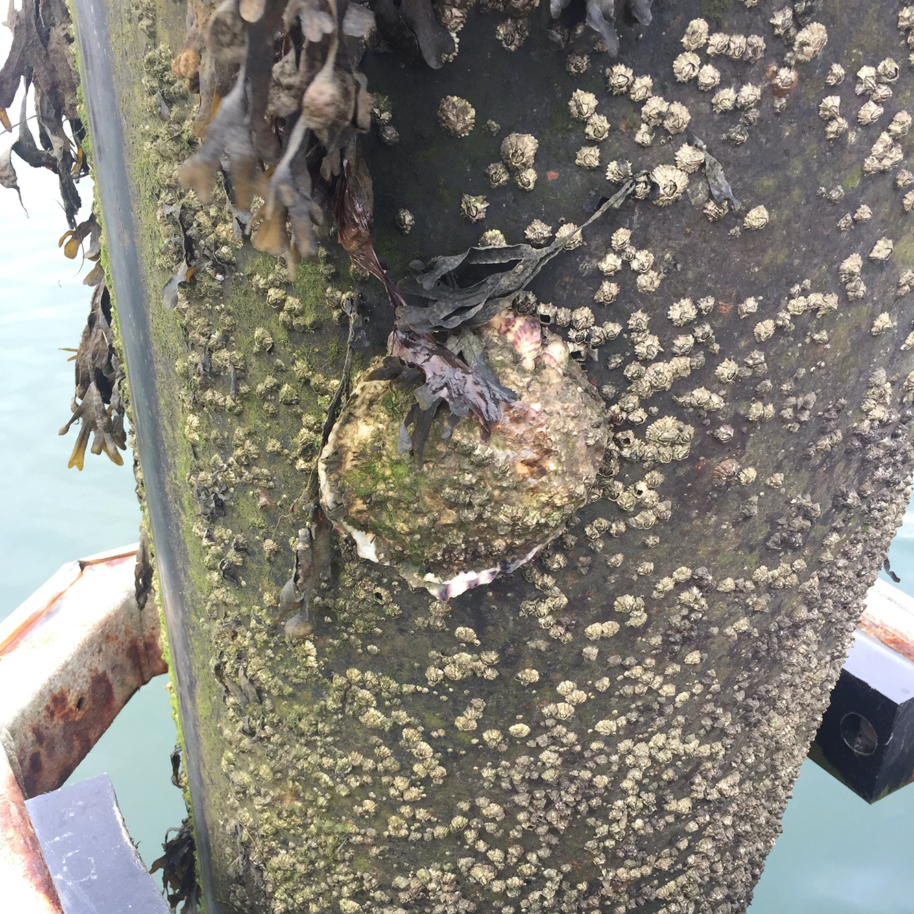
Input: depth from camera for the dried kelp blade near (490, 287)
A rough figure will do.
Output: 49 cm
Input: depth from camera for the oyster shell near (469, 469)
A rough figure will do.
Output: 50 cm
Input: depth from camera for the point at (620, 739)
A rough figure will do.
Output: 62 cm
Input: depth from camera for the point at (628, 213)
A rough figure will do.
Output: 50 cm
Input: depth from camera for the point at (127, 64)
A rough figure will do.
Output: 55 cm
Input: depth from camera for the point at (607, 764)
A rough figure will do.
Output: 63 cm
